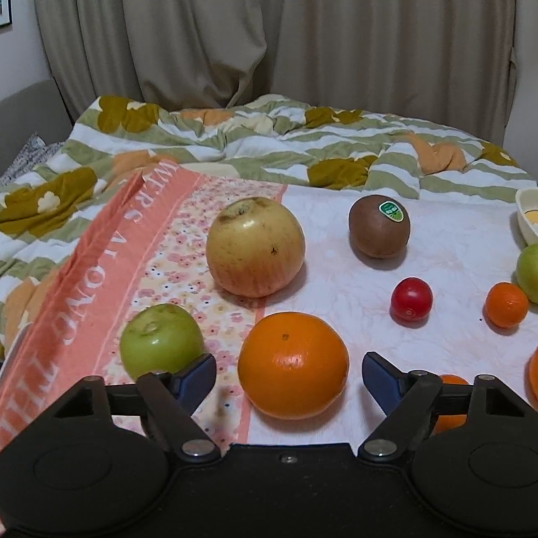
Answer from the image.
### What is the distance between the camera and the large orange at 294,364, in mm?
143 millimeters.

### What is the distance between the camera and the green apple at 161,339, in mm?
152 millimeters.

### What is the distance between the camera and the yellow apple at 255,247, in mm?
192 millimeters.

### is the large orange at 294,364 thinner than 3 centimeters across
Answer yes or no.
No.

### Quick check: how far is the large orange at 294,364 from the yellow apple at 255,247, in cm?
8.2 centimeters.

